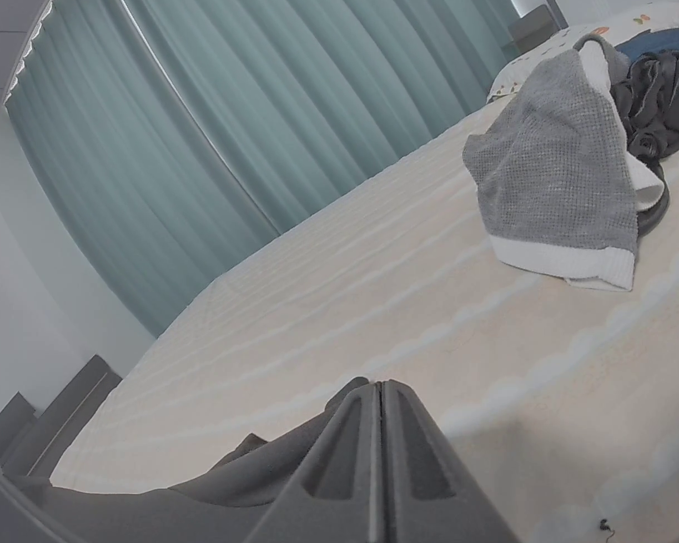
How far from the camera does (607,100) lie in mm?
120

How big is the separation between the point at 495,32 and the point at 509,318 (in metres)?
1.61

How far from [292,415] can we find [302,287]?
280 mm

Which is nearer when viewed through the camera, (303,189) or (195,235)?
(303,189)

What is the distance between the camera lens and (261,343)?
420mm

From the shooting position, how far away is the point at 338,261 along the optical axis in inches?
19.76

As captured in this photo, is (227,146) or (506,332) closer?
(506,332)

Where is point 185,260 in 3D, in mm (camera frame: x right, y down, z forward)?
(-1057, -60, 1879)

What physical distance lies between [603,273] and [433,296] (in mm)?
144

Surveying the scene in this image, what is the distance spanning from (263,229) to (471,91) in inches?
53.80

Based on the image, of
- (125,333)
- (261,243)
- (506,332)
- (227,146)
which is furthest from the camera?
(125,333)

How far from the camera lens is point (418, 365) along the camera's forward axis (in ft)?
0.68

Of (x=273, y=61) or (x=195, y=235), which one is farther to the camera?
(x=195, y=235)

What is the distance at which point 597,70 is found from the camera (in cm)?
13.5

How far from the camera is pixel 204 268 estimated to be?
6.179ft

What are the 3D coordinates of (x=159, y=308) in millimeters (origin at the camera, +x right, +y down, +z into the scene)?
(-1451, 323, 2150)

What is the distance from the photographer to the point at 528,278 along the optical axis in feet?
0.64

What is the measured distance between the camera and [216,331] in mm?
636

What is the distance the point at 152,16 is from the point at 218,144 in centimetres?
89.3

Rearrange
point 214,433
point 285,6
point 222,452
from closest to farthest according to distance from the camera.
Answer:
point 222,452, point 214,433, point 285,6

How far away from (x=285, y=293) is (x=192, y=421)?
0.27 m

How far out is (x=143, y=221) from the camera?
177.7cm

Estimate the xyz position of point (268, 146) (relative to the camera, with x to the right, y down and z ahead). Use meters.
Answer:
(-0.389, -0.653, 1.432)
